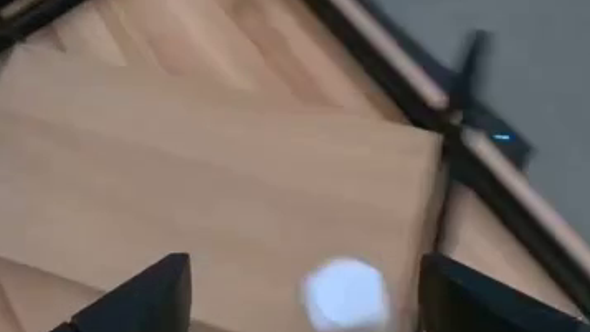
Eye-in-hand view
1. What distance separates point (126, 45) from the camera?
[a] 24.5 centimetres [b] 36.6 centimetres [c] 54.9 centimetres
c
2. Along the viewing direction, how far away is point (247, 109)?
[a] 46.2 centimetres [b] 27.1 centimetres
a
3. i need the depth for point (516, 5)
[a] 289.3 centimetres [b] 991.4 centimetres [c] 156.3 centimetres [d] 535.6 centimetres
c
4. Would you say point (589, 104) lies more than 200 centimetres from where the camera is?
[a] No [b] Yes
a
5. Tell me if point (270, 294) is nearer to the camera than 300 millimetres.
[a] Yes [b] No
b
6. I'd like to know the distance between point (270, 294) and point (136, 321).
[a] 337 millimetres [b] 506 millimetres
a
